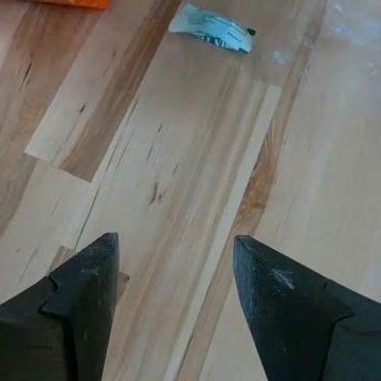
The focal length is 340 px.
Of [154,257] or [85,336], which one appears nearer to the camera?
[85,336]

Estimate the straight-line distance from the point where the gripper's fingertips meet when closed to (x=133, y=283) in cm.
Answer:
9.0

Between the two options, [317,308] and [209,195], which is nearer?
[317,308]

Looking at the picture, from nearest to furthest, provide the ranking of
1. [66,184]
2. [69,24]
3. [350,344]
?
[350,344] → [66,184] → [69,24]

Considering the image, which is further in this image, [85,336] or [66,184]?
[66,184]

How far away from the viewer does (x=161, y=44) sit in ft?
0.735

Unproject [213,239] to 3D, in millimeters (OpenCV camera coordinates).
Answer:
(13, 29, 204)

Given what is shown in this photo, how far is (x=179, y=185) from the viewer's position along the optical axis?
0.207 meters

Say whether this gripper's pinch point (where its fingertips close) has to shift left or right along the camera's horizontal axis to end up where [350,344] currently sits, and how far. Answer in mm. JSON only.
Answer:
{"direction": "right", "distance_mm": 29}

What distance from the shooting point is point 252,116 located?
0.746ft

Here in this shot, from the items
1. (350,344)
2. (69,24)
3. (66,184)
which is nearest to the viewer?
(350,344)

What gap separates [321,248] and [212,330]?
3.30 inches

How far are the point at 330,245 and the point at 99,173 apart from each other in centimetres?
14.8

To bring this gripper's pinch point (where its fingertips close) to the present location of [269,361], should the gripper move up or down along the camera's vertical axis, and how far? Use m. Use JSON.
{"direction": "down", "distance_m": 0.022}

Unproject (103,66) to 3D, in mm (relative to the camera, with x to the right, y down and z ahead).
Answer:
(-55, -79, 212)

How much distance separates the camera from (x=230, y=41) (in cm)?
23.0

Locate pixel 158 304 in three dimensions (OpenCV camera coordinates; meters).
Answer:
(-0.018, 0.063, 0.189)

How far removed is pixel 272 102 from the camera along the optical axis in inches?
9.16

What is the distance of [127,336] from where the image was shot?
0.182m

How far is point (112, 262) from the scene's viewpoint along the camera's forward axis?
9.1 centimetres

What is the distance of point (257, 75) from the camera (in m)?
0.235

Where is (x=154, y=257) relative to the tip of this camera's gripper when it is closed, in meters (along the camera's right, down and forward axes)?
(-0.018, 0.018, 0.085)

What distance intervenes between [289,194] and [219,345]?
100 mm

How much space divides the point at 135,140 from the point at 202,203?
0.056 m

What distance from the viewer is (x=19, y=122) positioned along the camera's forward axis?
0.634ft

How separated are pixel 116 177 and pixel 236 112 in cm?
8.8

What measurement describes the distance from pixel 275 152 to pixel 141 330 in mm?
135
